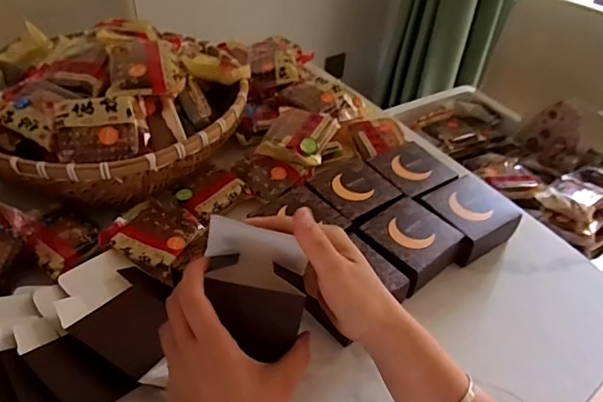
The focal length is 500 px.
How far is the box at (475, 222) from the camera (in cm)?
60.1
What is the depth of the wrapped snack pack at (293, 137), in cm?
65.7
